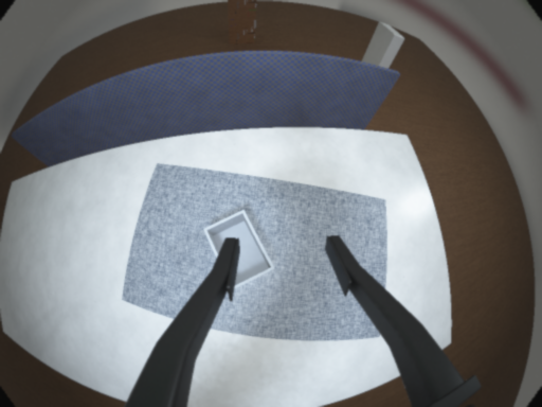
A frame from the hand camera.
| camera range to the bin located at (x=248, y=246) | 40.0 cm |
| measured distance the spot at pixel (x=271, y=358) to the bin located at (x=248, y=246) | 24.3 cm |
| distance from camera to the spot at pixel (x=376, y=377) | 31.0 cm |
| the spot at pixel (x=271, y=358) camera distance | 32.7 cm |
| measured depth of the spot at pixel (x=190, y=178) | 44.3 cm |
